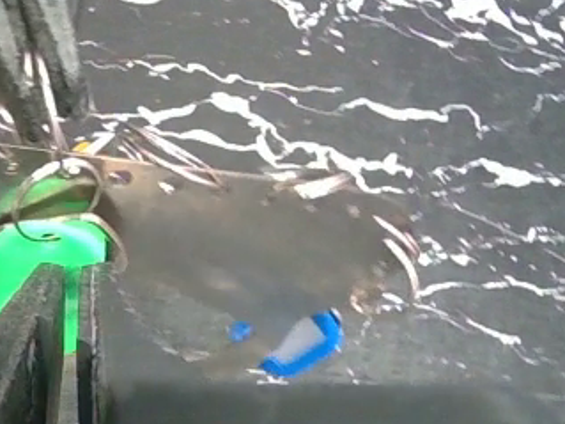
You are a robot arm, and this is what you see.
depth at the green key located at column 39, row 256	14 cm
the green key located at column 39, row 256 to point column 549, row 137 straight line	41 cm
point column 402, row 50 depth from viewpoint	49 cm
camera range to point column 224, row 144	42 cm
